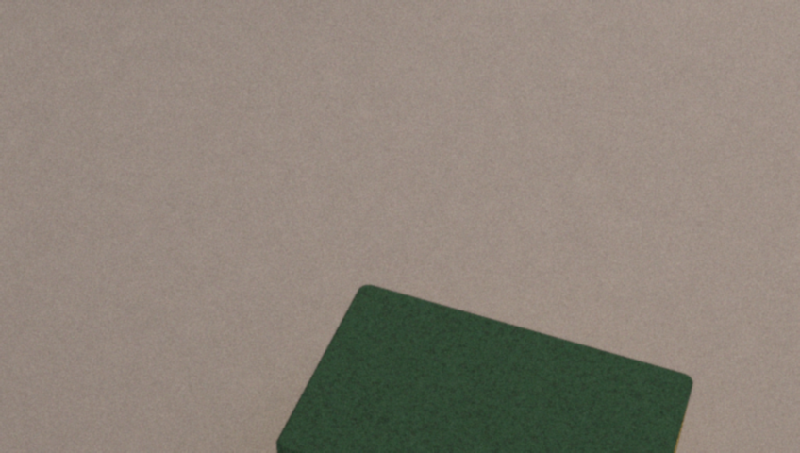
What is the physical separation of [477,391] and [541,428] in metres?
0.020

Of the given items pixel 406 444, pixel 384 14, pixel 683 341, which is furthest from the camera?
pixel 384 14

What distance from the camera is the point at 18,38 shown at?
0.527 meters

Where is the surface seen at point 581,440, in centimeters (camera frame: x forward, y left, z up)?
(35.2, -4.5, -5.3)

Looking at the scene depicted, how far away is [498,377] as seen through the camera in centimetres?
36.6

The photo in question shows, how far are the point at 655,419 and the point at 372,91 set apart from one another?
0.195 metres

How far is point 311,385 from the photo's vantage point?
363 mm

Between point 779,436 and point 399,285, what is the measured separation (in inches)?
4.81

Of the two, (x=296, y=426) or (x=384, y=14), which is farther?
(x=384, y=14)

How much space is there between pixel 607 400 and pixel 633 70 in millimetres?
191

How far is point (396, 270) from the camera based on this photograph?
1.458 feet

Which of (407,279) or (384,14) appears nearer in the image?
(407,279)

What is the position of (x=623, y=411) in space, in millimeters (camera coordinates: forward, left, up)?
(358, -57, -47)

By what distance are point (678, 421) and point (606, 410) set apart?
0.018 metres

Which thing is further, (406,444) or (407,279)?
(407,279)

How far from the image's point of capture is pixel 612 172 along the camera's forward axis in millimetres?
479

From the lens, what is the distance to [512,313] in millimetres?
432

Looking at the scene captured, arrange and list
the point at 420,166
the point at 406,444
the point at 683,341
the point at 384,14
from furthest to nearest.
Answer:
the point at 384,14
the point at 420,166
the point at 683,341
the point at 406,444

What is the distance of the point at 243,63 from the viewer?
1.700 feet

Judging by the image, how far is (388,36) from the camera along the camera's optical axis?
0.531 meters

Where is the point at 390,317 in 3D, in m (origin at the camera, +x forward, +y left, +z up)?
(0.380, 0.003, -0.025)

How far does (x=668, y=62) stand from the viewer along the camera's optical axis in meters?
0.522

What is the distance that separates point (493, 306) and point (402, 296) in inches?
2.23
